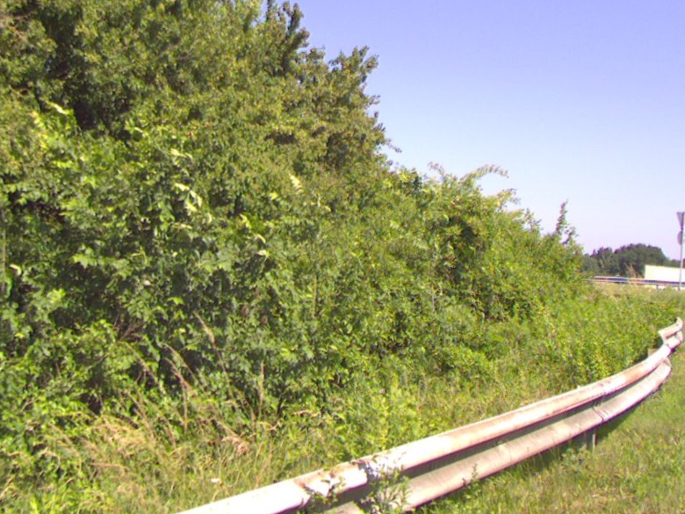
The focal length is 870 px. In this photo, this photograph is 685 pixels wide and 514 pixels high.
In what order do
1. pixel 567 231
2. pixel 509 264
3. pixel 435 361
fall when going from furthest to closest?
pixel 567 231
pixel 509 264
pixel 435 361

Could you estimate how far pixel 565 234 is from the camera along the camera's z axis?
987 inches

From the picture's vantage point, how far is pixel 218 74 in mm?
13800

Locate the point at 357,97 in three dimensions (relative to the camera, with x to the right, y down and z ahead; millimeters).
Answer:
(332, -4103, 23806)

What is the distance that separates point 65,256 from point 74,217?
550 millimetres

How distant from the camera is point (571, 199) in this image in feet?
78.6

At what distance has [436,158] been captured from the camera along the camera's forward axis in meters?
26.5

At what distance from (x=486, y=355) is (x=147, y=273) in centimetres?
631

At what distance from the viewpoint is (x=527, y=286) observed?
17367mm

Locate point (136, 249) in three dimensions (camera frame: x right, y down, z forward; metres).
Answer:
(-1.77, -0.07, 7.32)

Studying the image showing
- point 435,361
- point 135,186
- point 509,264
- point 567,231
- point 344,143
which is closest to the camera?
point 135,186

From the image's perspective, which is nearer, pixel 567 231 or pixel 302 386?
pixel 302 386

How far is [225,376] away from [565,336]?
20.8 ft

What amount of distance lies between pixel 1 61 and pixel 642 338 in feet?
29.9

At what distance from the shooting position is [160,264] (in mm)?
7112

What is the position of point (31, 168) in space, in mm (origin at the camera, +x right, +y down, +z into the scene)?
(-2722, -748, 7312)

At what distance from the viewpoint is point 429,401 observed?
9.72m

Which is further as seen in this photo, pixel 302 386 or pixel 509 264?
pixel 509 264

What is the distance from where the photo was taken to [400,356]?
1301cm

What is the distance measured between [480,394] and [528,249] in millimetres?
11427

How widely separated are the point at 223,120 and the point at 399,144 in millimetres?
15048

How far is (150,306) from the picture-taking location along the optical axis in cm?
678
